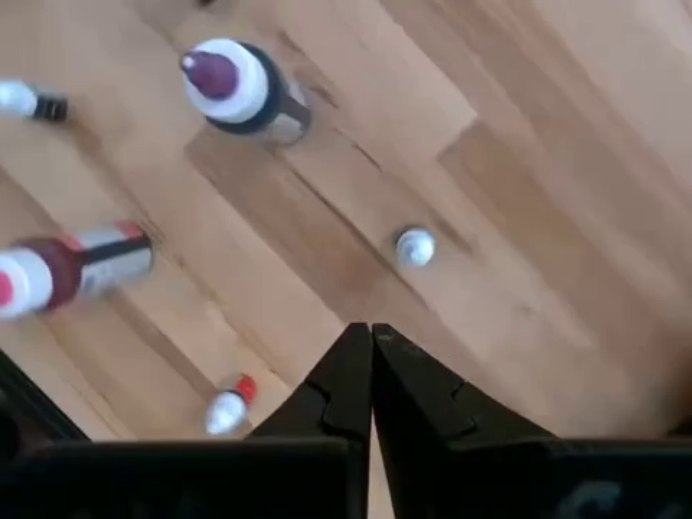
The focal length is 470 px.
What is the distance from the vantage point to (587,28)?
8.89 inches

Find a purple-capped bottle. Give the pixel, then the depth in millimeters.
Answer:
[237,88], 159 millimeters

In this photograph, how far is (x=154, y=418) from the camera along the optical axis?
0.293 meters

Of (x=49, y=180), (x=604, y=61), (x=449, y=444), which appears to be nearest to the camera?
(x=449, y=444)

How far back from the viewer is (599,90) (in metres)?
0.229

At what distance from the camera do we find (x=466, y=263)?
0.818ft

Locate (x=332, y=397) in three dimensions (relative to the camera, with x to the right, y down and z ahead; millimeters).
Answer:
(-2, 20, 68)

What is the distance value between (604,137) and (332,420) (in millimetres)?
228

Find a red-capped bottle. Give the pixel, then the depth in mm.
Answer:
(41, 274), 188 mm

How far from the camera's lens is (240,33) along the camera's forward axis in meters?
0.248

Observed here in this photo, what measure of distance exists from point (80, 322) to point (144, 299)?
0.048m

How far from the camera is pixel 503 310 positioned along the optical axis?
0.250 meters

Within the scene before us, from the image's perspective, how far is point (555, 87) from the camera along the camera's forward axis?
231 mm

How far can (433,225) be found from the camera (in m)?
0.250

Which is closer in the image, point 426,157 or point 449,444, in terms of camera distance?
point 449,444

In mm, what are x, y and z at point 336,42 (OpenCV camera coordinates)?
(-5, -113, 244)

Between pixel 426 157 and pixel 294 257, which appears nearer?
pixel 426 157

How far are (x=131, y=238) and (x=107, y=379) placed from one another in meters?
0.102

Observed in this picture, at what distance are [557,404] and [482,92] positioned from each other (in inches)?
6.63
